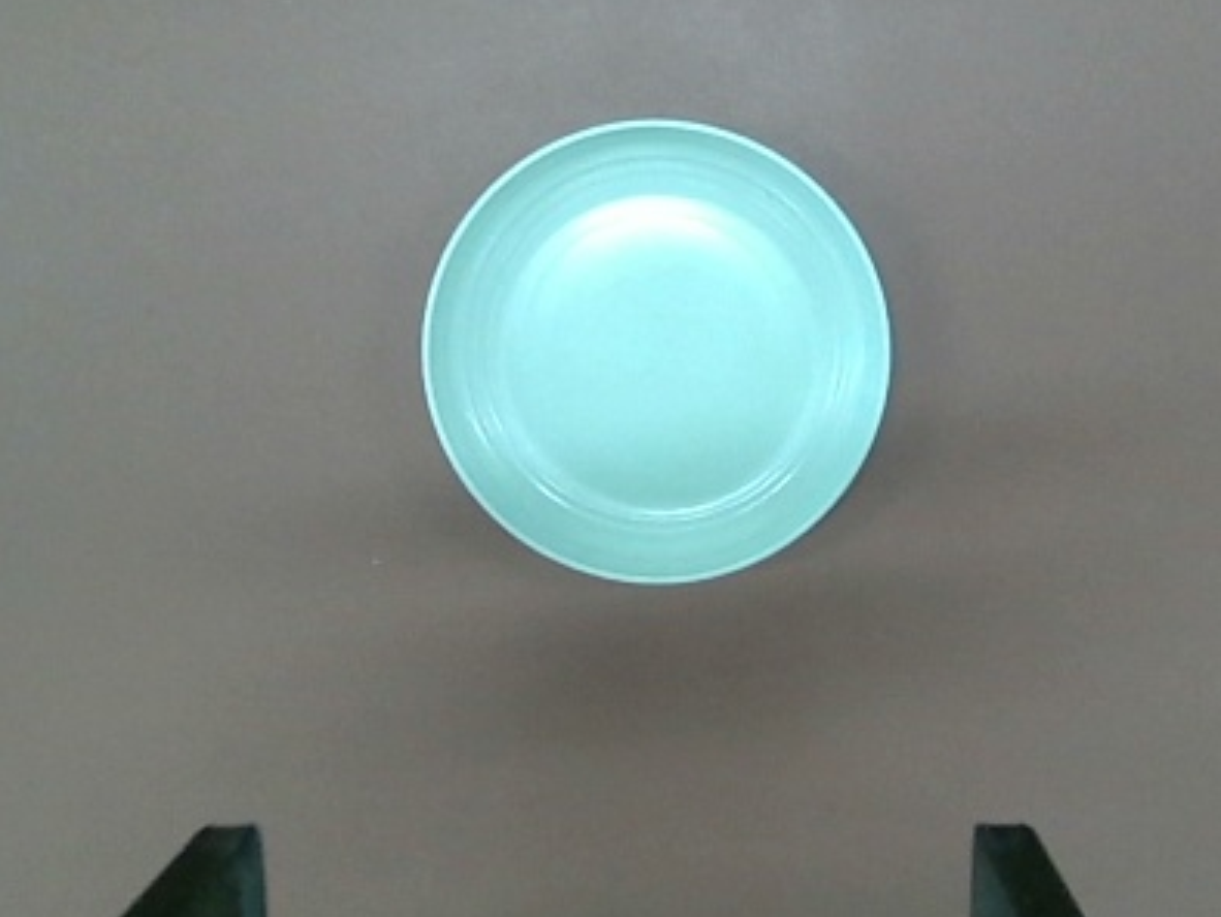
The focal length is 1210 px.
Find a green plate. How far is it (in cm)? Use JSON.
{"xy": [658, 308], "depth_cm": 52.1}
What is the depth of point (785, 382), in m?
0.525
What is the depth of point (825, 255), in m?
0.508
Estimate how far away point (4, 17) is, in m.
0.507
